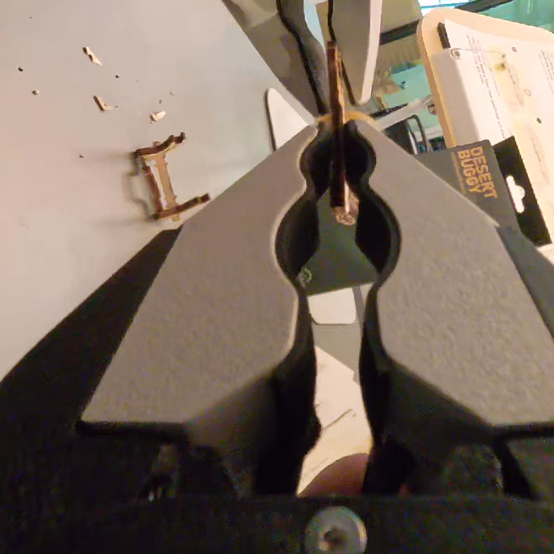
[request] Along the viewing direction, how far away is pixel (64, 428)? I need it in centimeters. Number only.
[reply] 7.1
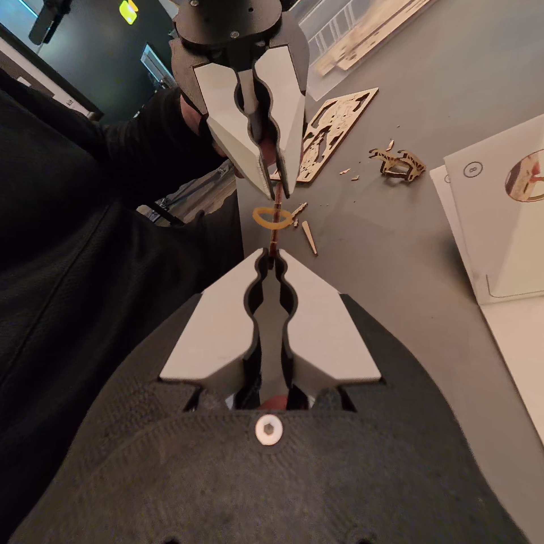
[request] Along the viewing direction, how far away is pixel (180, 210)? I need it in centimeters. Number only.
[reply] 286.7
